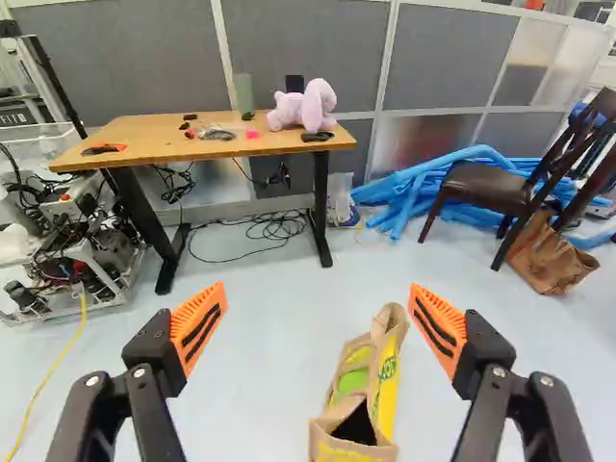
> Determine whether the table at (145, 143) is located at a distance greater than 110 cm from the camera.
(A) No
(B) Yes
A
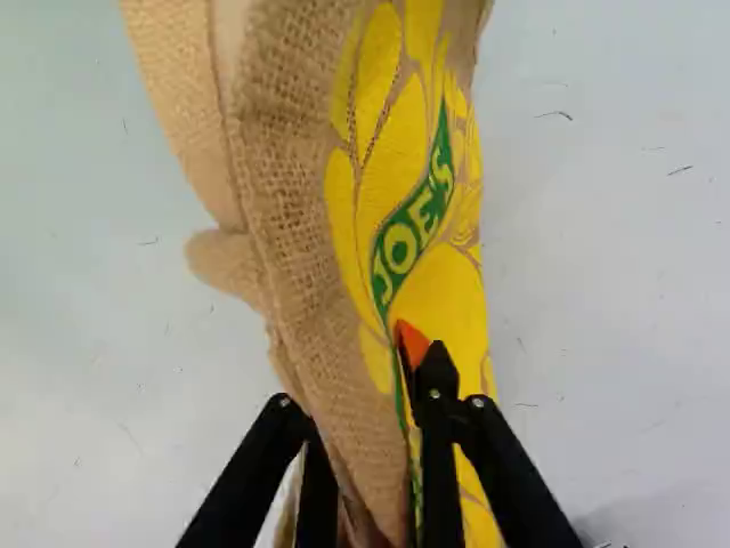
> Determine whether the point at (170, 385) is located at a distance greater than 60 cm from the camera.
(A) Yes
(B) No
B
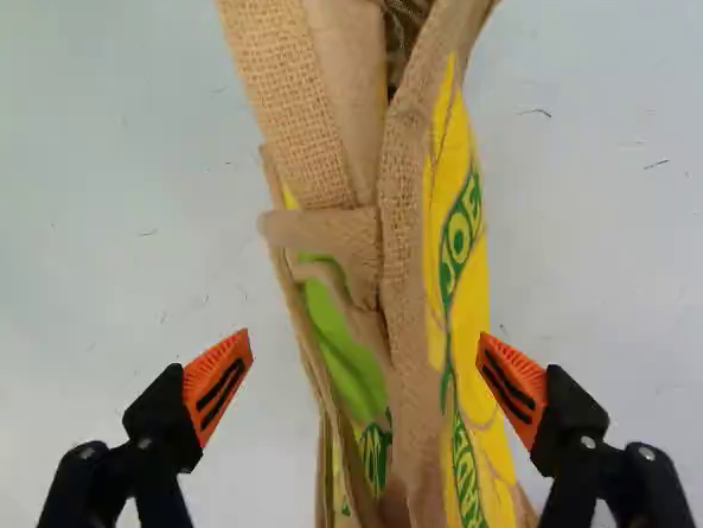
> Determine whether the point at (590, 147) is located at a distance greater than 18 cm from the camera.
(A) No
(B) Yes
B
